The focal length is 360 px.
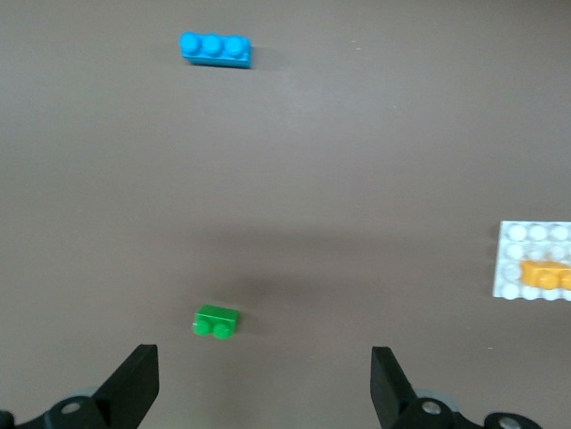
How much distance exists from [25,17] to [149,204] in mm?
333

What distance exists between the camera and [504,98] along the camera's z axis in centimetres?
53.7

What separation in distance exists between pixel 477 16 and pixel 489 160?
0.687 feet

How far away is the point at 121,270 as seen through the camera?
0.615 meters

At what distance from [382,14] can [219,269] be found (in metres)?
0.466

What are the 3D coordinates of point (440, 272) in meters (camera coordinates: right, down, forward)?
(0.254, 0.095, 0.588)

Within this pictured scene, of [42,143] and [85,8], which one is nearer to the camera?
[85,8]

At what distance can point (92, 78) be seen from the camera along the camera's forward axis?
0.563 metres

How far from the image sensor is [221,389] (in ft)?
2.114

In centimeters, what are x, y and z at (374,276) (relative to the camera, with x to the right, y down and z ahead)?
(14.6, 10.2, 59.4)

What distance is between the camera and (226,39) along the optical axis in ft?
1.662

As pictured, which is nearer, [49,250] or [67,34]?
[67,34]

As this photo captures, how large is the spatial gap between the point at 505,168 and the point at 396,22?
27.6 cm

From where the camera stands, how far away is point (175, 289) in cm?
61.5

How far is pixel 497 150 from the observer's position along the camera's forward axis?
0.551m

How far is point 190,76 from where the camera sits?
1.822 ft

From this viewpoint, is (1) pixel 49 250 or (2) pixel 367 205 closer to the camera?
(2) pixel 367 205

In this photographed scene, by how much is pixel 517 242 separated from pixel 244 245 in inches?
17.09

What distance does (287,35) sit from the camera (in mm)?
538

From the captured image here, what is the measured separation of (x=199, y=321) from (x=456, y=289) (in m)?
0.421

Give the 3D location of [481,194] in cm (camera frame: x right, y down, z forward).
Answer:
(30.9, -3.1, 56.4)
